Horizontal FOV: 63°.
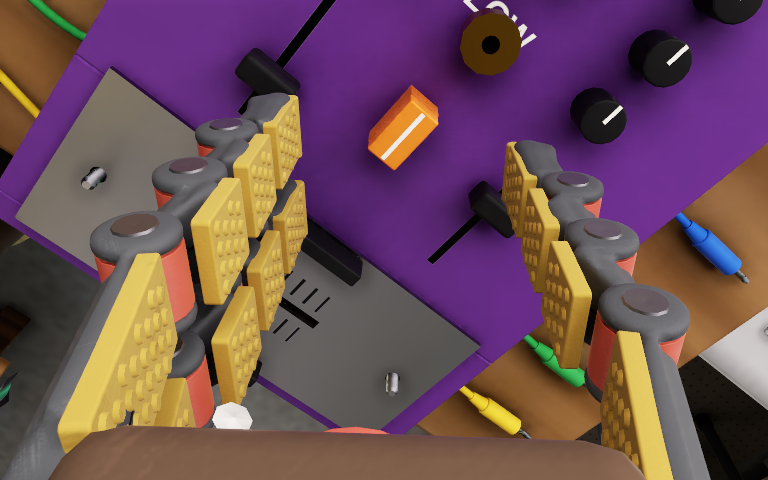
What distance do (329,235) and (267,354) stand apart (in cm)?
6.6

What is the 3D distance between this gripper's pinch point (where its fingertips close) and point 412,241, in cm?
7.5

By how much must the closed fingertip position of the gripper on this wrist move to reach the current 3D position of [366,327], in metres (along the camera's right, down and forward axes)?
(-0.012, 0.048, 0.091)

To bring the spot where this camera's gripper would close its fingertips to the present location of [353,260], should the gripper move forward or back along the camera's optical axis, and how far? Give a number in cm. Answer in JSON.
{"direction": "forward", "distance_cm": 7.1}

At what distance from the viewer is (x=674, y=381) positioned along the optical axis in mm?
97

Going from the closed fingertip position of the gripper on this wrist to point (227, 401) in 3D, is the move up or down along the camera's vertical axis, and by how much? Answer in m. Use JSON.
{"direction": "down", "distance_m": 0.045}

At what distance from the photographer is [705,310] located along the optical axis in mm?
336

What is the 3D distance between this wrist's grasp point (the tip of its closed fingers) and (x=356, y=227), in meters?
0.07

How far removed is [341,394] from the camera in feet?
0.91

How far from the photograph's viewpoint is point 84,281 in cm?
140.8

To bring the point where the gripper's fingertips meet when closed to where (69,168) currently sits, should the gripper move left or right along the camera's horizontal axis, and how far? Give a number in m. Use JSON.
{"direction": "left", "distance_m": 0.120}

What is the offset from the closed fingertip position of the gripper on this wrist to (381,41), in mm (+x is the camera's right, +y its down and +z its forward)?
(-5, -54, 38)

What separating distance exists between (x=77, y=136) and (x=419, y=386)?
0.17 m

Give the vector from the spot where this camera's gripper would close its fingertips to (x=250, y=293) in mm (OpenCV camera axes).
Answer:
(-34, 23, -32)

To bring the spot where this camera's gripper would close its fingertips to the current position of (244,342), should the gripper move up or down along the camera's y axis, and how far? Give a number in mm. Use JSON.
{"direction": "down", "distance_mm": 33}

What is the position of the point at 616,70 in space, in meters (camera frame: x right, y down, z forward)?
(0.077, -0.056, 0.208)

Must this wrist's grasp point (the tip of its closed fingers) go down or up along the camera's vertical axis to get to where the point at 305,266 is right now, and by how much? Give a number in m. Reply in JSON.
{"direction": "down", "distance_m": 0.022}

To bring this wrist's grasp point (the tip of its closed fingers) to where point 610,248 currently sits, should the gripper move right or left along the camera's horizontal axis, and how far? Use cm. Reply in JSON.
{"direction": "right", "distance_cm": 4.1}

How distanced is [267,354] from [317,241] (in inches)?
2.64

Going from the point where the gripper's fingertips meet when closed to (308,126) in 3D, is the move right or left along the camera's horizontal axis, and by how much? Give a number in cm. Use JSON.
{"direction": "left", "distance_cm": 3.1}
